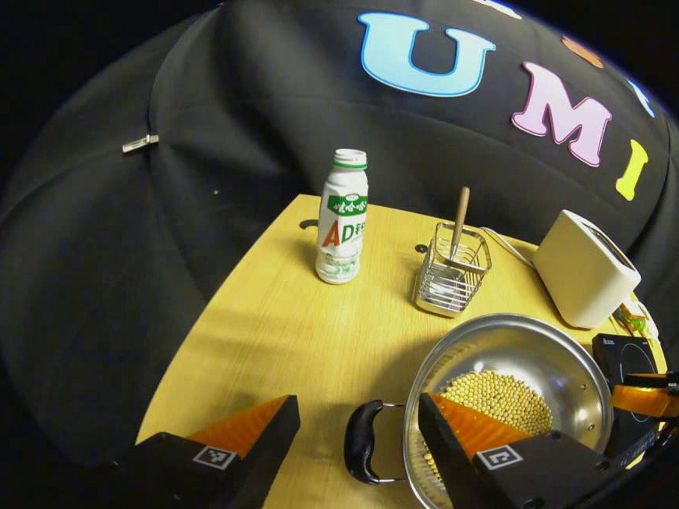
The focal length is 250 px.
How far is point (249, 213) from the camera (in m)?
0.620
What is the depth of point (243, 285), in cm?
31.9
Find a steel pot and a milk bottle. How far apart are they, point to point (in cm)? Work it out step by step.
Steel pot: at (546, 351), depth ≈ 25.3 cm
Milk bottle: at (342, 222), depth ≈ 28.1 cm
Gap across the image ≈ 31.5 cm
Depth gap = 28.1 - 25.3 = 2.8 cm
Distance = √(gap across the image² + depth gap²) = √(31.5² + 2.8²) = 31.6 cm
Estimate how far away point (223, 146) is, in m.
0.460
